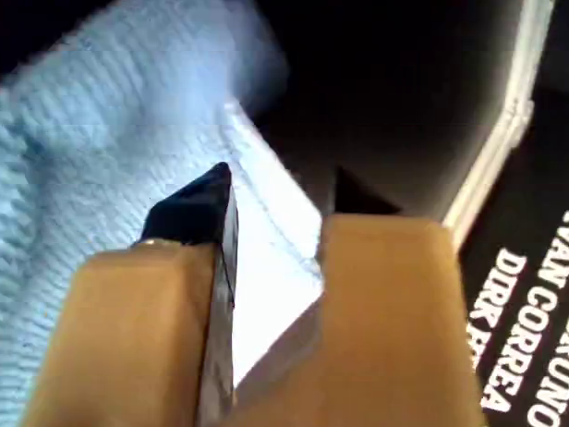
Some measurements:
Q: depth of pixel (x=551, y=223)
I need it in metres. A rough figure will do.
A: 0.75 m
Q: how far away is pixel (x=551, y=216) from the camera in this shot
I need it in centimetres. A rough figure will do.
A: 75 cm
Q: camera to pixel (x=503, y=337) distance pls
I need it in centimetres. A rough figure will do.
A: 70 cm
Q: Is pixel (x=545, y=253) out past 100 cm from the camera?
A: No
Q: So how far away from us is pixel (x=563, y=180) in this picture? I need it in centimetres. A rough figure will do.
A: 77 cm
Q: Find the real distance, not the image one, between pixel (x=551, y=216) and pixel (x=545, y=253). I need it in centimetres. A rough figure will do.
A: 6 cm
